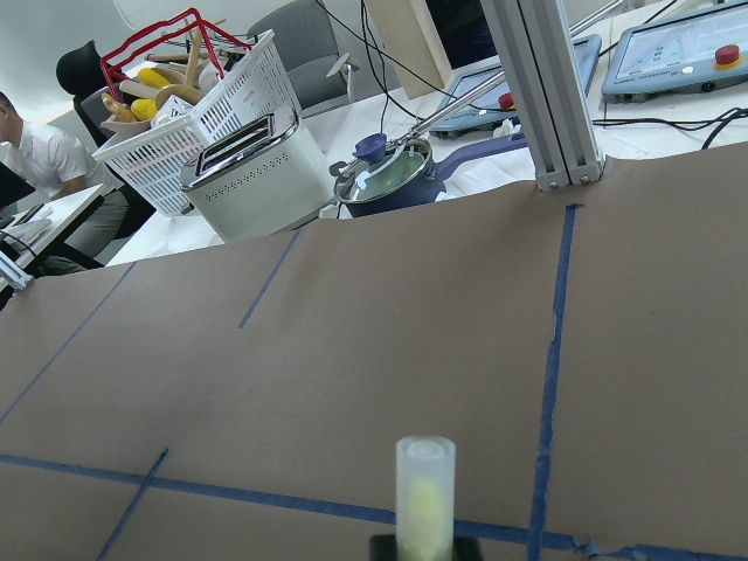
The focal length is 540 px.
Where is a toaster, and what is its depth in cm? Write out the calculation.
Position in the image: (261, 181)
Opposite edges: (203, 215), (319, 149)
Apparent span = √((319 − 203)² + (215 − 149)²) = 133 px
Actual span ≈ 24.0 cm
Distance from the camera = focal length × actual span ÷ apparent span = 540 × 24.0 ÷ 133 = 97.4 cm
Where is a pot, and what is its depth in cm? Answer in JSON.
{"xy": [406, 180], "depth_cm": 81.1}
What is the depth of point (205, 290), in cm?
81.1
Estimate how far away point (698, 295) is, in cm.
42.2
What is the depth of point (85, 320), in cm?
93.1
